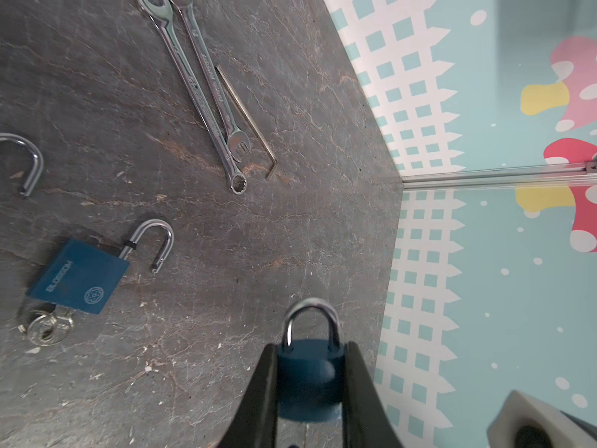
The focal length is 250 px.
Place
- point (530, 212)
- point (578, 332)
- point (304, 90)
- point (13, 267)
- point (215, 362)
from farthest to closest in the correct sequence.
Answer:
point (530, 212) → point (578, 332) → point (304, 90) → point (215, 362) → point (13, 267)

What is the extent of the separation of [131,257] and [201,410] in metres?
0.151

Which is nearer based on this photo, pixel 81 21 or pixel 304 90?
pixel 81 21

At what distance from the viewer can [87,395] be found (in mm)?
176

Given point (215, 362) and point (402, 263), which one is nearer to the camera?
point (215, 362)

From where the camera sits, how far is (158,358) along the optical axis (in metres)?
0.210

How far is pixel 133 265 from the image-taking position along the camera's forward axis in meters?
0.193

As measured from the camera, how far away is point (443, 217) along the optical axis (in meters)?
0.684

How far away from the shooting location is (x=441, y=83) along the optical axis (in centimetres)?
48.2

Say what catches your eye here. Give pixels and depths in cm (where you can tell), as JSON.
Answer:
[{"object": "small blue padlock", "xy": [310, 381], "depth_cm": 8.3}, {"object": "shackle", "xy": [310, 316]}, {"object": "table", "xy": [177, 368], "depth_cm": 22.3}]

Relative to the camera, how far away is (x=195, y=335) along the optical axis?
0.769ft

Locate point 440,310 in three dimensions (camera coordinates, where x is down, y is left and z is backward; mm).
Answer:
(196, -344, -599)

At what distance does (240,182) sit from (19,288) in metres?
0.169

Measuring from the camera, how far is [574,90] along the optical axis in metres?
0.419

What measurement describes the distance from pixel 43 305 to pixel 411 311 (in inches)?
26.41

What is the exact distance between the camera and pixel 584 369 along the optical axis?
43.6cm

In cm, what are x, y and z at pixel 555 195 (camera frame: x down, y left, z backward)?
(-6.2, -59.8, -55.9)

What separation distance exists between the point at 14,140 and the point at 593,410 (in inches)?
31.02
